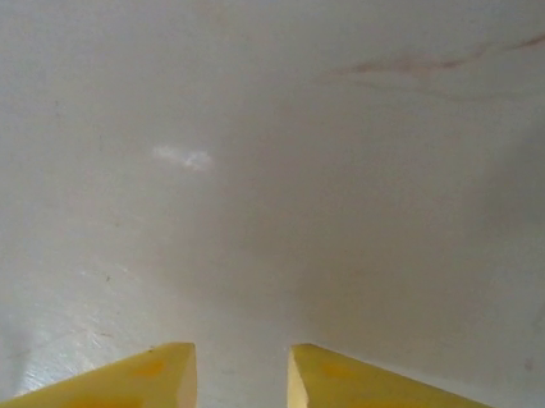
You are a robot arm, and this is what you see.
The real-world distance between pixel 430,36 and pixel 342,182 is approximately 1 in.
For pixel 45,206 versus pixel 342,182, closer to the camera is pixel 342,182.
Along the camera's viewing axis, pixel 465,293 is 3 in out.
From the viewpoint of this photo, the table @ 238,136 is 3 in away.
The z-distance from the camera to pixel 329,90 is 3 in.
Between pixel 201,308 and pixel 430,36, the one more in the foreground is pixel 430,36.
